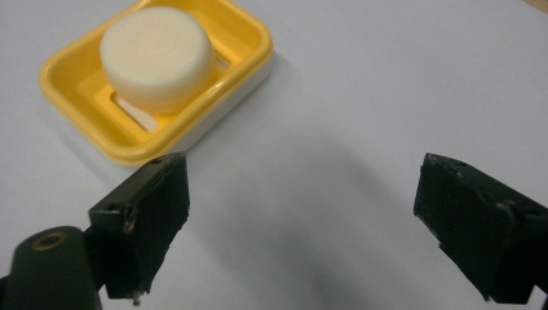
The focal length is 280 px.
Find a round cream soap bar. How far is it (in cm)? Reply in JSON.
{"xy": [157, 49], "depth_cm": 16.2}
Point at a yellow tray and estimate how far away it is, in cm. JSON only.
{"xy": [76, 88], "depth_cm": 18.0}
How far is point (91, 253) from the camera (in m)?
0.06
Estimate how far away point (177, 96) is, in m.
0.16
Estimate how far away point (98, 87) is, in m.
0.19
